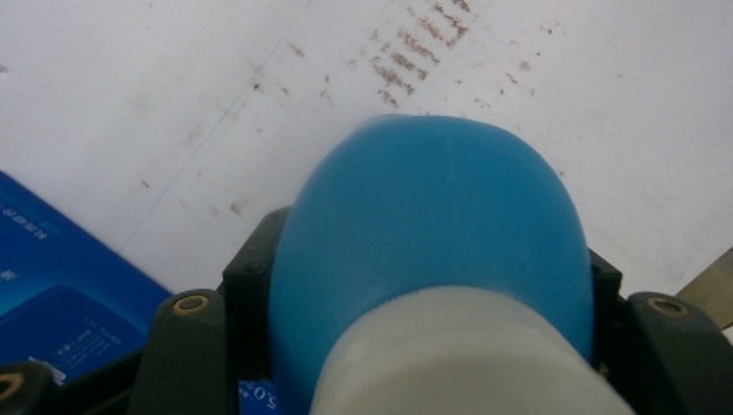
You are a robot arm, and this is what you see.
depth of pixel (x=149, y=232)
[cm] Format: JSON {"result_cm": 24.2}
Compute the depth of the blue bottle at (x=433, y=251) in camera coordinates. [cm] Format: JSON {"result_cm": 6.8}
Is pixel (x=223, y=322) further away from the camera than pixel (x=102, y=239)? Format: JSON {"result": false}
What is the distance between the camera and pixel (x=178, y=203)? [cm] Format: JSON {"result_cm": 23.7}
